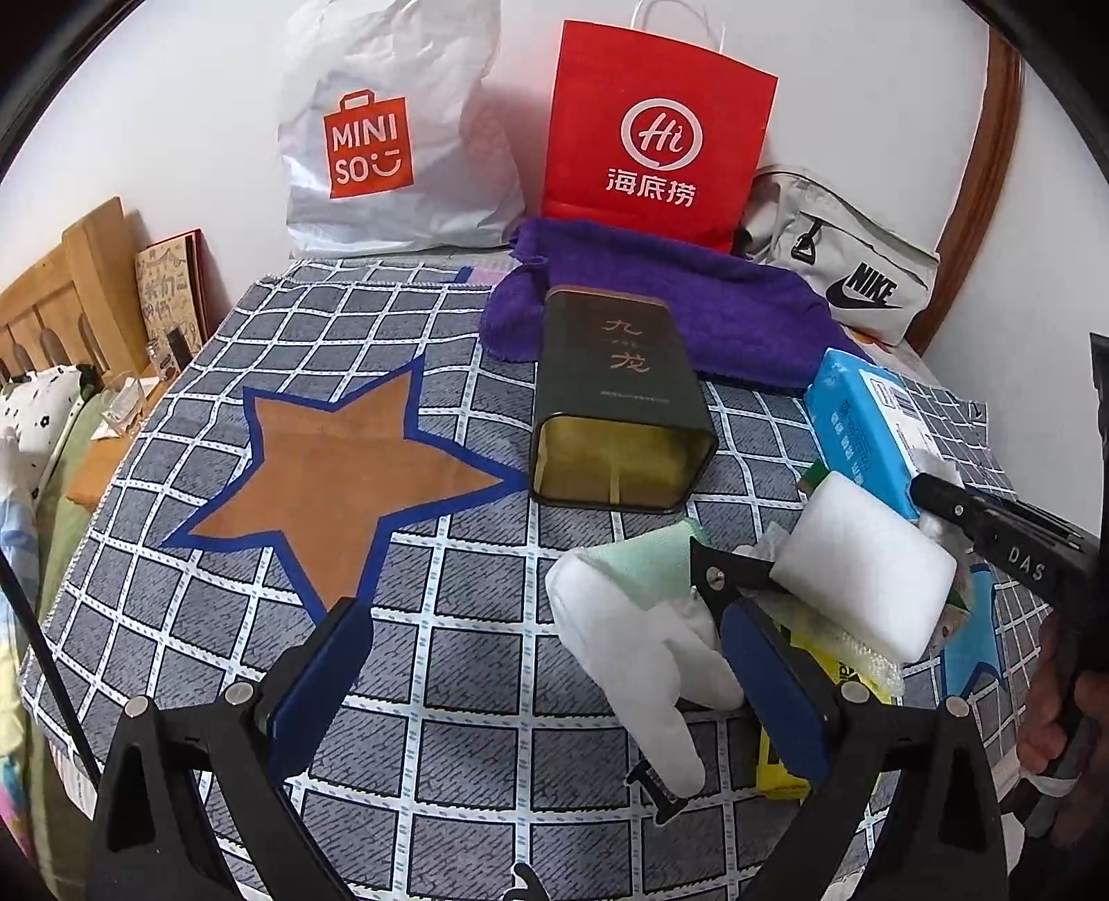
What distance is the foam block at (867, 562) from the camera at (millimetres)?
132 millimetres
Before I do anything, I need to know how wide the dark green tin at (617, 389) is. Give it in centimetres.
7.7 centimetres
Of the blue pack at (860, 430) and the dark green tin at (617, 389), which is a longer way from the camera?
the blue pack
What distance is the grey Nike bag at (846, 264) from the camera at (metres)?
0.382 metres
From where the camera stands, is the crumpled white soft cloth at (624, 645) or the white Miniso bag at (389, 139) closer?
the crumpled white soft cloth
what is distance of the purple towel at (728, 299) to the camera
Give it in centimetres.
39.7 centimetres
